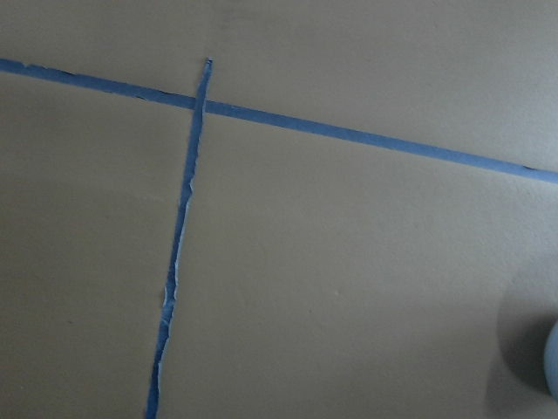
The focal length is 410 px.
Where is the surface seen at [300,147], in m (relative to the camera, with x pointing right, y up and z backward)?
(0.018, 0.054, -0.343)

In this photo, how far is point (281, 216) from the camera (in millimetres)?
343

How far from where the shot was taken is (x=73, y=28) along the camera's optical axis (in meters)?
0.314

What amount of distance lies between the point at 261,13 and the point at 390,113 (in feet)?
0.447

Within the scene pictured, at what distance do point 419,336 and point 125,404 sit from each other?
25.9cm

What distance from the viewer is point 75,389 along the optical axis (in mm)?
327

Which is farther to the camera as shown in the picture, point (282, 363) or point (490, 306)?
point (490, 306)

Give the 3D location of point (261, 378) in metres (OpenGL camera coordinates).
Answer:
(-0.015, -0.142, -0.347)

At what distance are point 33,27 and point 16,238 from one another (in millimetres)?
164

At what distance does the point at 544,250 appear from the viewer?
0.378 metres

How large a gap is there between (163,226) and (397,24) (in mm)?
261

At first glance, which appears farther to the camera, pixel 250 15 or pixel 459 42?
pixel 459 42

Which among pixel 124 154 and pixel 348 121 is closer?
pixel 124 154

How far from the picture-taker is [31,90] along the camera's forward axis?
312mm

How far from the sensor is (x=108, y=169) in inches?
12.71

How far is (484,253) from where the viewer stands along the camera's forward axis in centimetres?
37.0

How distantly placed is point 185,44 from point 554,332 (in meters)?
0.406

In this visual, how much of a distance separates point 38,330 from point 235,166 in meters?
0.204

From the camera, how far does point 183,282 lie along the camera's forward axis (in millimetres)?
335

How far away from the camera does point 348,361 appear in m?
0.357

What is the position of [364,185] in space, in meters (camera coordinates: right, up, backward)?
(0.074, 0.023, -0.352)
